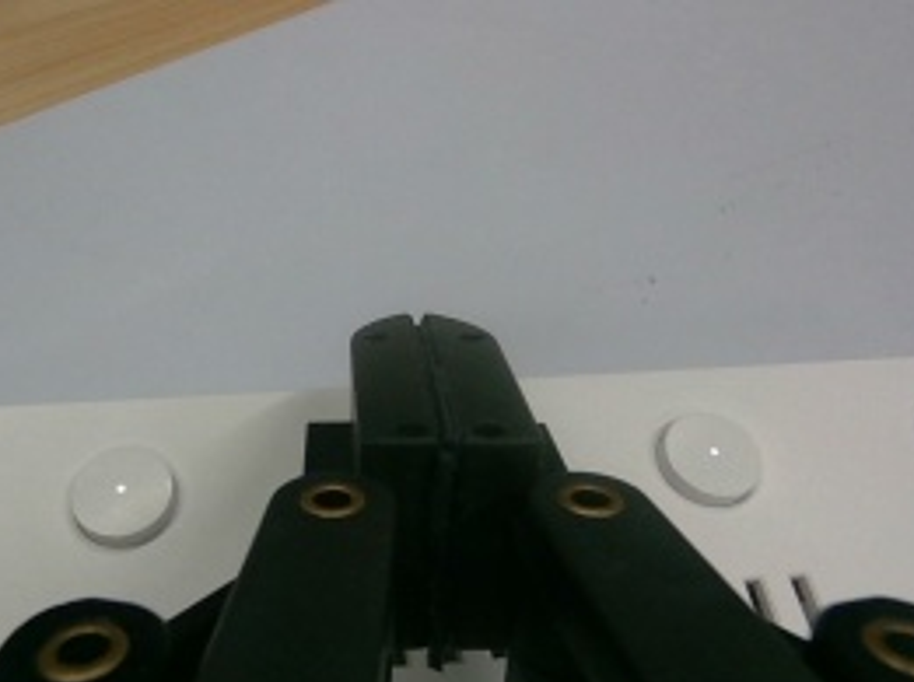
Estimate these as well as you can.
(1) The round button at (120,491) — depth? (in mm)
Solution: From where the picture was taken, the round button at (120,491) is about 105 millimeters away.
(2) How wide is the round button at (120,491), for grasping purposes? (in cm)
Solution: The real-world width of the round button at (120,491) is close to 1.4 centimeters.
